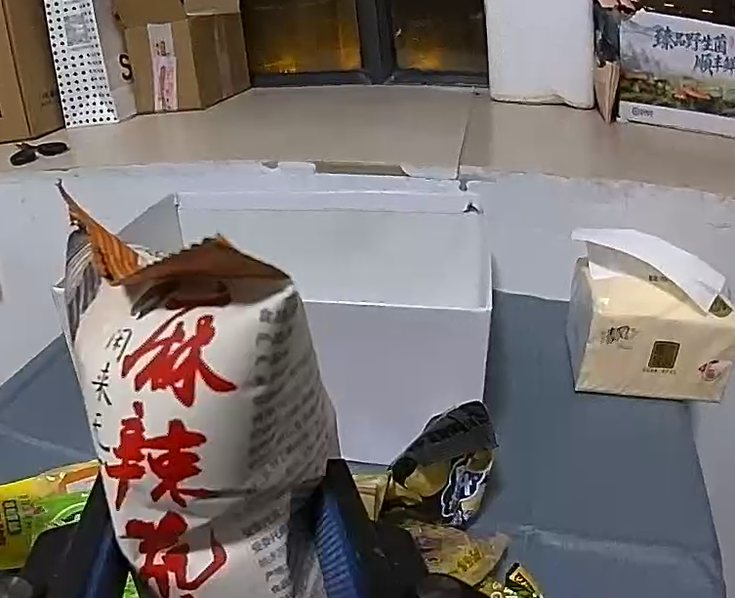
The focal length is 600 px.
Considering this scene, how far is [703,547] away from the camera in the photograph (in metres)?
0.310

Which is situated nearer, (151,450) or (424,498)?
(151,450)

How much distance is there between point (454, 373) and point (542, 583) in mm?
132

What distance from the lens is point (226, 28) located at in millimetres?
960

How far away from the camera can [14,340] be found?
2.611ft

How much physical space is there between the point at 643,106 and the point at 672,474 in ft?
1.819

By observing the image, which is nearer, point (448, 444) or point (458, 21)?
point (448, 444)

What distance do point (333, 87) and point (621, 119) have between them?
0.511 m

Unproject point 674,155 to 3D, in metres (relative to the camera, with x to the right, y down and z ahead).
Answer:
(0.362, -0.161, 0.614)

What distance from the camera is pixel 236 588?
8.8cm

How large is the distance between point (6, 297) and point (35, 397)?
0.406m

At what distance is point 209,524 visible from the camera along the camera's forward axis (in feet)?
0.278

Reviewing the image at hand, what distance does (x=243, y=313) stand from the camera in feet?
0.266

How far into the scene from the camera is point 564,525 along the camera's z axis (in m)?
0.336

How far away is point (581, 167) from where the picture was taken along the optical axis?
0.552m

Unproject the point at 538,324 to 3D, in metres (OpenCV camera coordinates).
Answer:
(0.159, 0.022, 0.541)

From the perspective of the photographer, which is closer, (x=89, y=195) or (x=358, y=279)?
(x=358, y=279)
